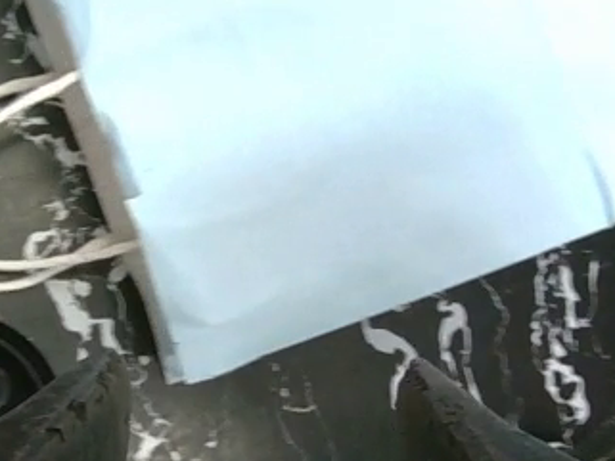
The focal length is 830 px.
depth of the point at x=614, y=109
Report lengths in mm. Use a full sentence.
The camera sees the point at x=614, y=109 at a depth of 399 mm.
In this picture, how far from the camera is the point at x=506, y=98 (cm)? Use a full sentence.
In camera coordinates, the point at x=506, y=98 has a depth of 37.9 cm.
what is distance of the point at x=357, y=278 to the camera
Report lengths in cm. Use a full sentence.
In camera coordinates, the point at x=357, y=278 has a depth of 35.5 cm.
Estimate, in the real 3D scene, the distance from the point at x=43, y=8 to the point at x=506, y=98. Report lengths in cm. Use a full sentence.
A string stretched from the point at x=43, y=8 to the point at x=506, y=98 would measure 20.4 cm.
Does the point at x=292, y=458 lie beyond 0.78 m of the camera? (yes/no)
no
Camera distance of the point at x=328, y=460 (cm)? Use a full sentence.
Looking through the camera, the point at x=328, y=460 is about 41.1 cm away.
